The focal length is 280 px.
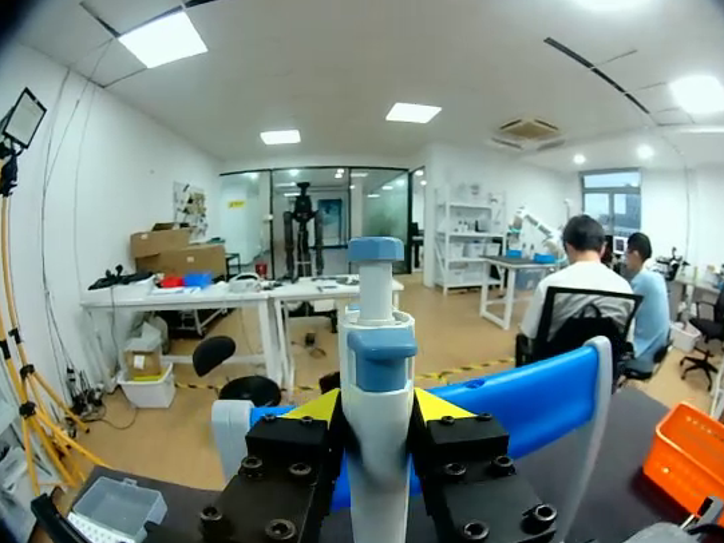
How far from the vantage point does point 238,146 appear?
14.399 ft

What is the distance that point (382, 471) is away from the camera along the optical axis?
0.085 meters

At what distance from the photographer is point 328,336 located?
2864 millimetres

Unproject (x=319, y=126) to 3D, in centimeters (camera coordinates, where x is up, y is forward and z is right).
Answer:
(218.9, 385.9, -66.0)

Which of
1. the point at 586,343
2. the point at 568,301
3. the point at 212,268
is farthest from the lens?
the point at 212,268

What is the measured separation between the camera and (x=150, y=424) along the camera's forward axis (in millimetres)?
1239

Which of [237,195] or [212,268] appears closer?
[212,268]

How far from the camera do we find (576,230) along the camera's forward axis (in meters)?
0.949

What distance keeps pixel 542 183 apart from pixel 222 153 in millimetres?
6170

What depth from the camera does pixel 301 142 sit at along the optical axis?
460.8cm

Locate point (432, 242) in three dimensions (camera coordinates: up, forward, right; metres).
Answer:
(0.500, 4.771, 1.214)

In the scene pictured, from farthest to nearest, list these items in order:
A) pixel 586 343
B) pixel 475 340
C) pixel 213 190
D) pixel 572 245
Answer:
pixel 213 190 > pixel 475 340 > pixel 572 245 > pixel 586 343

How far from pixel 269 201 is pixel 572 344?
5.603m

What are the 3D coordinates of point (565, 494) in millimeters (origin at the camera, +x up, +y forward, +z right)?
(-233, 168, 212)

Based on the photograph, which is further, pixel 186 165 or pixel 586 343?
pixel 186 165

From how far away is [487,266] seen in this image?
314.3 cm

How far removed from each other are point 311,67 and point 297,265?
2057mm

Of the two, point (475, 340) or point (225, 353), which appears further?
point (475, 340)

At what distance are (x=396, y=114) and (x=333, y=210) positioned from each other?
274.9 cm

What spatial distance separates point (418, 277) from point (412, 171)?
2189 millimetres

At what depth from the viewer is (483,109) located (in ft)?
9.440

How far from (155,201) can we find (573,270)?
4030 mm

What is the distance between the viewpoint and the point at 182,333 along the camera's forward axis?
2.622 meters
